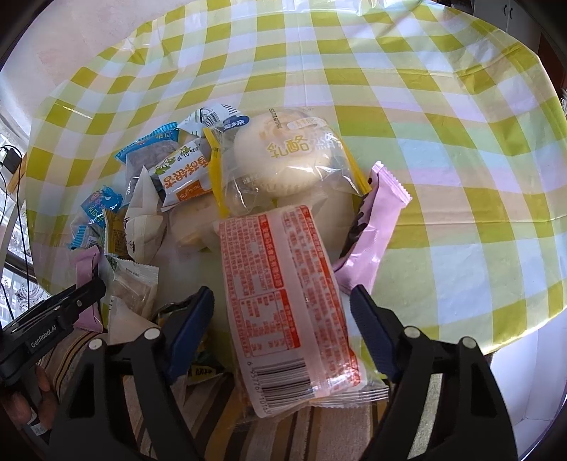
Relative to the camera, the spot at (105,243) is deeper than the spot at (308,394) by 5cm.
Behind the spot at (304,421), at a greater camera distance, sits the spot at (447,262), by 4cm.
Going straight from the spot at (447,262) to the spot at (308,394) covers 13cm.
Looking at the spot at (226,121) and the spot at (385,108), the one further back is the spot at (385,108).
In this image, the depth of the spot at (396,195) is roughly 13cm.
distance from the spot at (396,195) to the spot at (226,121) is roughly 13cm
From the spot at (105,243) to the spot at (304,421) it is 18cm.
